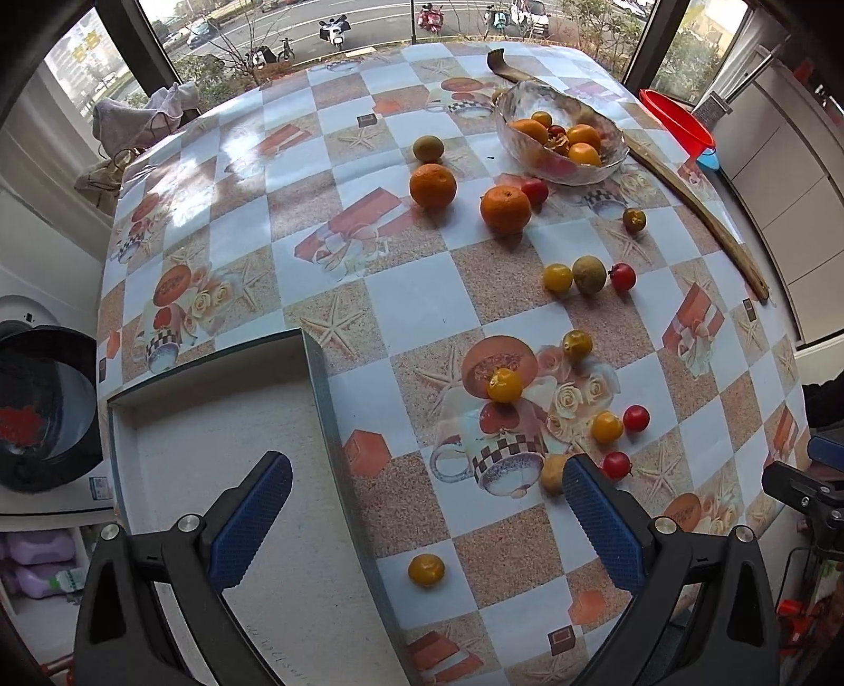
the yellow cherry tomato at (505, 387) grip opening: 0.9 in
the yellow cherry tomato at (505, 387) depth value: 7.7 in
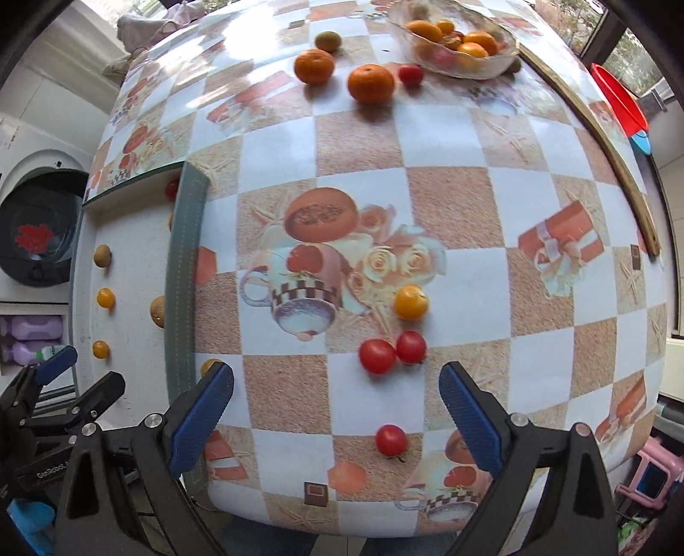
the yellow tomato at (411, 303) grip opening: 0.8 in
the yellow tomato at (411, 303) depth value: 5.9 in
